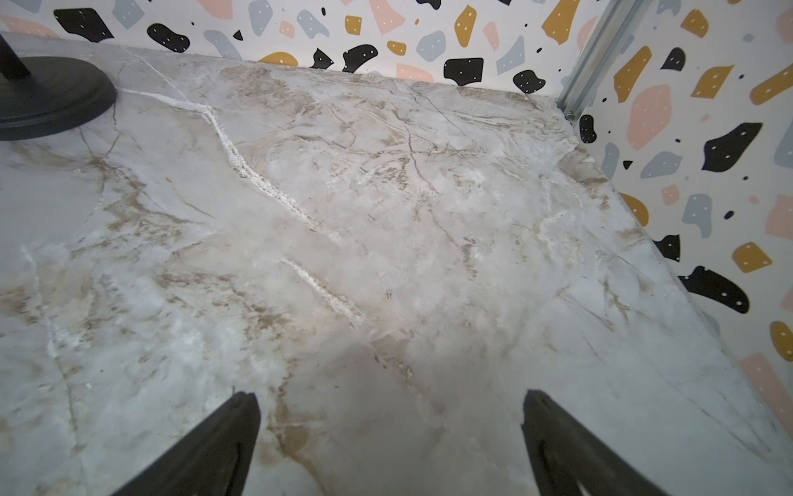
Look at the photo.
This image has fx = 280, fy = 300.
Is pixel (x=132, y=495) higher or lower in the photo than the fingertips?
lower
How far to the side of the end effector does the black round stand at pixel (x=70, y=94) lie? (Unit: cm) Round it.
left: 28
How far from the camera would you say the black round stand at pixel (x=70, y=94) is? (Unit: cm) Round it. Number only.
24
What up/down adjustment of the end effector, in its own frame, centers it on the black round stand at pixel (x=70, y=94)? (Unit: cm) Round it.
up: 9
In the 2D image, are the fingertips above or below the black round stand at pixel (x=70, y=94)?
below
